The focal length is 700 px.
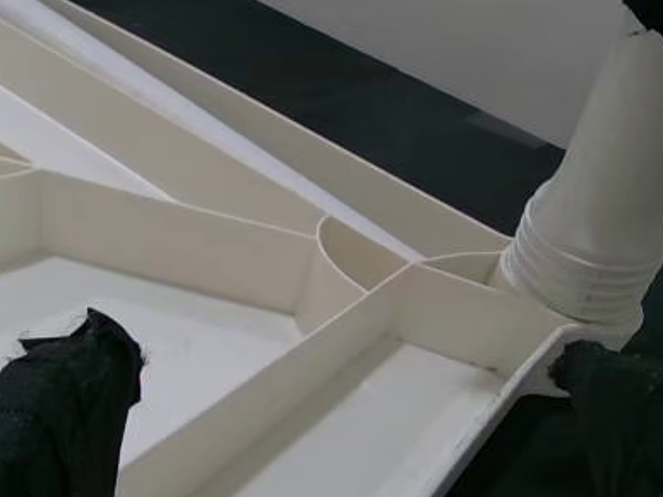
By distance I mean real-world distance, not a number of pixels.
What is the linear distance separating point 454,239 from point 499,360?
64mm

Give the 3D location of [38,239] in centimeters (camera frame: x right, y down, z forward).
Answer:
(-10.6, -0.3, 25.1)

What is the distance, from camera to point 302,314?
27.1 cm

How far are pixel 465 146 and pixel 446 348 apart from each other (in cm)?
29.5

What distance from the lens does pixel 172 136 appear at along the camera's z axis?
0.316m

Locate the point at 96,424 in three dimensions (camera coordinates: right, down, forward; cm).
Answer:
(-2.9, 2.2, 8.5)

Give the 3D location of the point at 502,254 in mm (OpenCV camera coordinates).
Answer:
(70, 3, 292)

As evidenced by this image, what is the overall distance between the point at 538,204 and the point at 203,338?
137 mm

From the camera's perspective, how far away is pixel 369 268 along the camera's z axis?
0.908ft

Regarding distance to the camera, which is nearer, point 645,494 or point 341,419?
point 645,494

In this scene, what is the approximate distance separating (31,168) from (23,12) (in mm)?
178

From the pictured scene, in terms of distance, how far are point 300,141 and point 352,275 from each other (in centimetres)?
9.7

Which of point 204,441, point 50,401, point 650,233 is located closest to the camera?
point 50,401

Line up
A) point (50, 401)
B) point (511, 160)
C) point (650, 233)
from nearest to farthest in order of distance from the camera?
point (50, 401)
point (650, 233)
point (511, 160)

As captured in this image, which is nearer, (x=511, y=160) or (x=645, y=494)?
(x=645, y=494)

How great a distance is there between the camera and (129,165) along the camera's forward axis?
0.333 meters

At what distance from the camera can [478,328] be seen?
0.899 ft

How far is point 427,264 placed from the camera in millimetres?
272

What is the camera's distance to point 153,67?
38.2 cm

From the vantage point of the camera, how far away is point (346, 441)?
227mm

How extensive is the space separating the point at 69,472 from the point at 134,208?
182 millimetres

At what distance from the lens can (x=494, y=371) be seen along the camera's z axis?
0.280 metres

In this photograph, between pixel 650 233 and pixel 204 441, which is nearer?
pixel 204 441
